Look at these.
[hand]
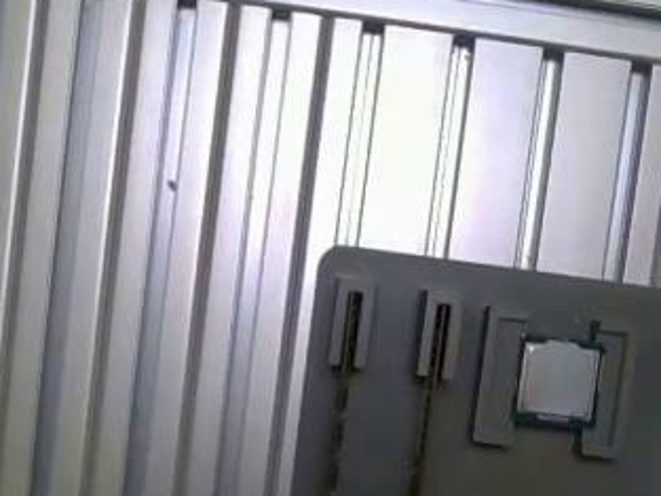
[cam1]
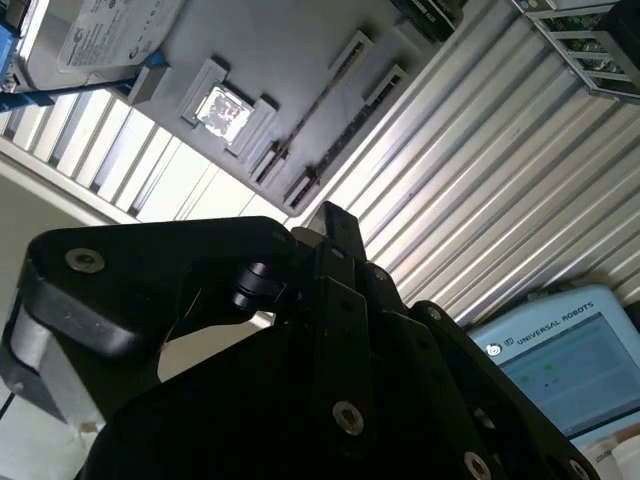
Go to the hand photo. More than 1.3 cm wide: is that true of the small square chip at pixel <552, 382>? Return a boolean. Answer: True
